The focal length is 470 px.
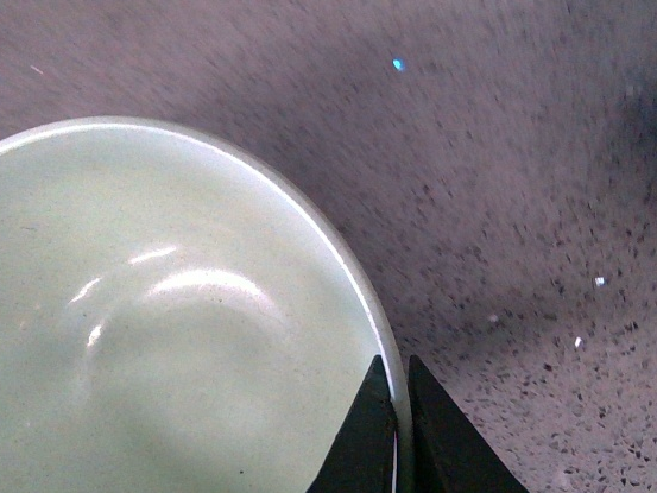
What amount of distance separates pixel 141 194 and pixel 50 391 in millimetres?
72

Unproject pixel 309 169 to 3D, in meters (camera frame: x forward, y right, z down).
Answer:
(0.232, -0.009, -0.037)

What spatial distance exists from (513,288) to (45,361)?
6.61 inches

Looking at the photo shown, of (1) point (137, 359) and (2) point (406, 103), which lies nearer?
(1) point (137, 359)

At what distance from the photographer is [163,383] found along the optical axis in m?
0.150

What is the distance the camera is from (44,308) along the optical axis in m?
0.149

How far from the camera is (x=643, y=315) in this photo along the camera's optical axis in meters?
0.167

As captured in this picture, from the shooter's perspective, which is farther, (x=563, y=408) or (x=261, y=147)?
(x=261, y=147)

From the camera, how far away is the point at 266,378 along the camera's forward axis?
0.142m

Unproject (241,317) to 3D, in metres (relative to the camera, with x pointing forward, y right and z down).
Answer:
(0.146, -0.027, 0.022)

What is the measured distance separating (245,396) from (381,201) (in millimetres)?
109

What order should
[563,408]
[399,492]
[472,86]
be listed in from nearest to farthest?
[399,492]
[563,408]
[472,86]

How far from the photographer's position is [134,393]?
15.1 centimetres

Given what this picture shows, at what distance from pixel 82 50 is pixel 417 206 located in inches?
9.79

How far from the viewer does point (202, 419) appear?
0.146m

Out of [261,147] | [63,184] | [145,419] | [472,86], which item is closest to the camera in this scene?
[63,184]

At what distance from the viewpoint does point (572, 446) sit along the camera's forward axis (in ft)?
0.547

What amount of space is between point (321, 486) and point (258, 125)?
0.694 feet

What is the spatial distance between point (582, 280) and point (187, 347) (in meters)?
0.145

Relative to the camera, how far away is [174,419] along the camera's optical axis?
5.81 inches

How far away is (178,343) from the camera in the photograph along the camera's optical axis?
15.0 centimetres

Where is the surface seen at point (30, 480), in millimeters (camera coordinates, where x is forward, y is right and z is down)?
(141, -89, 70)

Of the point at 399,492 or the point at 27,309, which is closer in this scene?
the point at 399,492
